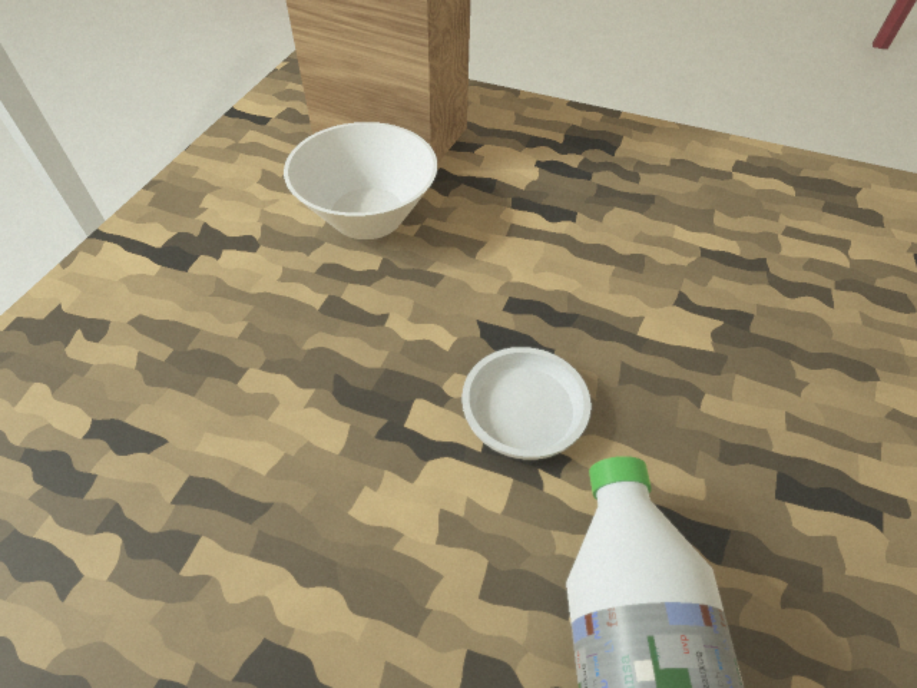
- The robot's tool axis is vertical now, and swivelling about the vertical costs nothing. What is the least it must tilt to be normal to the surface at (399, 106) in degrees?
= 90
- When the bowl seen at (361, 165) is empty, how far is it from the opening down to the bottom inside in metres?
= 0.043
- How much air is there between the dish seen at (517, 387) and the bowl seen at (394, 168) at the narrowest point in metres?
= 0.125
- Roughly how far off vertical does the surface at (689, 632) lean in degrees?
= 79
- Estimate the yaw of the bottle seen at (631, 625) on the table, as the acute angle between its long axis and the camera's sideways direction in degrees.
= 89
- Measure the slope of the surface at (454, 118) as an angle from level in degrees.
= 90
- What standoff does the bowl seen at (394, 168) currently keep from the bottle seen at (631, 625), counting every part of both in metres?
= 0.223
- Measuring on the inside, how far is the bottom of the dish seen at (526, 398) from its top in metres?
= 0.010
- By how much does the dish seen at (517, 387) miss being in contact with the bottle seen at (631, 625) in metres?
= 0.027
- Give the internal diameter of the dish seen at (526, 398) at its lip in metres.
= 0.071
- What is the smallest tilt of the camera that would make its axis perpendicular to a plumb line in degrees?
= 53
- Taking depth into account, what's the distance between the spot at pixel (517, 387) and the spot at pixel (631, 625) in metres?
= 0.169
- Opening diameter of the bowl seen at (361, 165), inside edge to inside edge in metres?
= 0.109
